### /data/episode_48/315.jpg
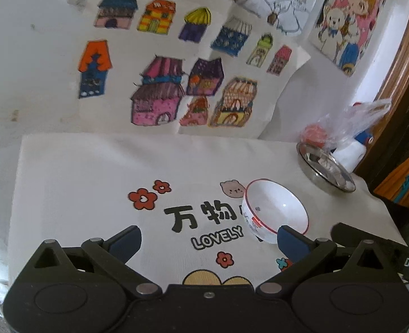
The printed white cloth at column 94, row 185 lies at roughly 214 millimetres from the camera.
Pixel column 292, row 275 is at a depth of 63 millimetres.
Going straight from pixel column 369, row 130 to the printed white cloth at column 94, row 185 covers 621 millimetres.
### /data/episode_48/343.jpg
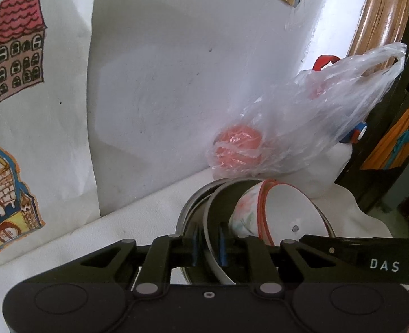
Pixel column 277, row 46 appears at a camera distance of 240 millimetres.
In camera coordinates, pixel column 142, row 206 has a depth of 223 millimetres.
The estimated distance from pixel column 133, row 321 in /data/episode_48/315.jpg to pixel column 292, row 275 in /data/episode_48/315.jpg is 54 millimetres.
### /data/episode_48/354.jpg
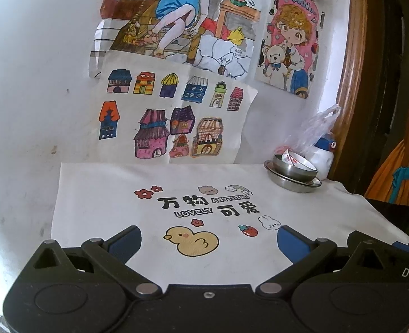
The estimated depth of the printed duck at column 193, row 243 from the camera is 269 millimetres.
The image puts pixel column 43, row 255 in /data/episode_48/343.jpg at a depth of 148 millimetres.
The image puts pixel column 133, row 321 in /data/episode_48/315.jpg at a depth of 42 millimetres.
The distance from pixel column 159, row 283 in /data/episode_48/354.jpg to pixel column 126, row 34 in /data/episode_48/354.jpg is 431 millimetres.
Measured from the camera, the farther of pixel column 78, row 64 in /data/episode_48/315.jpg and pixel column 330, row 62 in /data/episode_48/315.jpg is pixel column 330, row 62 in /data/episode_48/315.jpg.
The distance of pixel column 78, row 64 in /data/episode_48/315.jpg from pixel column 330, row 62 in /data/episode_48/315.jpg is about 508 millimetres.
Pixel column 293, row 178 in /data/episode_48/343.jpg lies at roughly 270 millimetres from the camera.
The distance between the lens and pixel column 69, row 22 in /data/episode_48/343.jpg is 83 millimetres.
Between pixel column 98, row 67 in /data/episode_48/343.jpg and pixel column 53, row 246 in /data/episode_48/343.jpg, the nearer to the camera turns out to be pixel column 98, row 67 in /data/episode_48/343.jpg.
